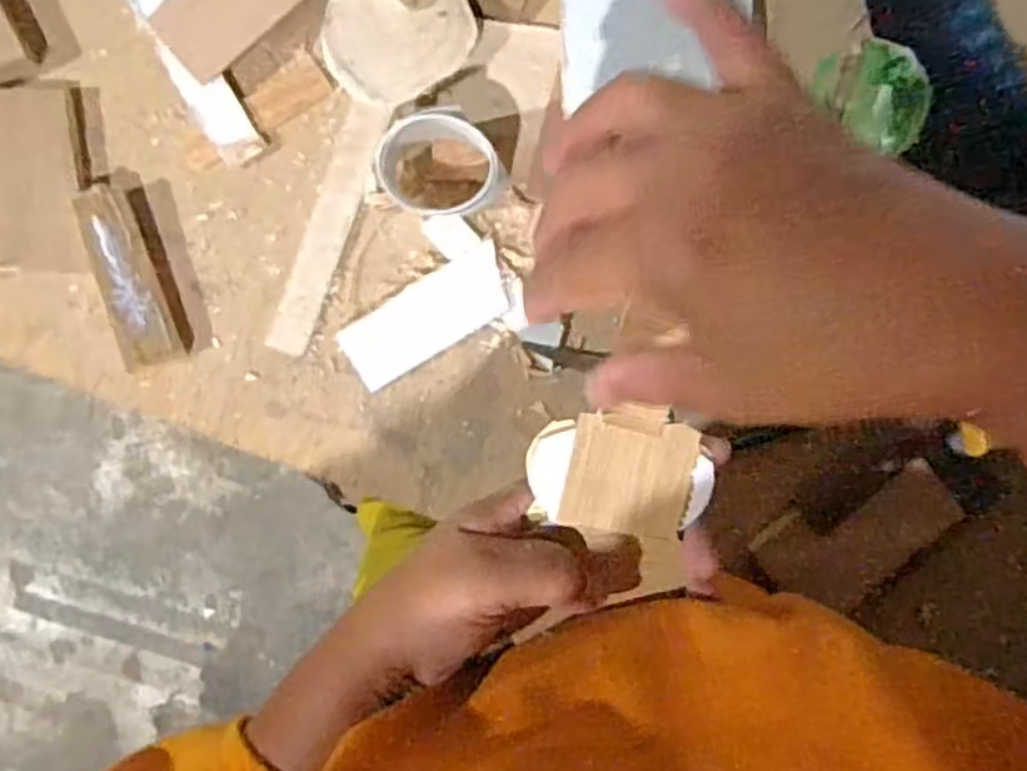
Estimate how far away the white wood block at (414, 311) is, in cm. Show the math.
Edges: (349, 363), (503, 273)
Actual size ≈ 9.5 cm
Size in the image = √((503 − 349)² + (363 − 273)²) = 178 px
Focal length ≈ 810 px
Distance from the camera = focal length × actual size / size in the image = 810 × 9.5 / 178 = 43.2 cm
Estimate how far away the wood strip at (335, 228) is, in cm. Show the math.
Edges: (372, 104), (286, 356)
Actual size ≈ 13.9 cm
Size in the image = √((372 − 286)² + (356 − 104)²) = 266 px
Distance from the camera = focal length × actual size / size in the image = 810 × 13.9 / 266 = 42.3 cm
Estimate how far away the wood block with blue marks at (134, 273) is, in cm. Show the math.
Edges: (100, 179), (163, 364)
Actual size ≈ 10.0 cm
Size in the image = √((163 − 100)² + (364 − 179)²) = 195 px
Distance from the camera = focal length × actual size / size in the image = 810 × 10.0 / 195 = 41.5 cm
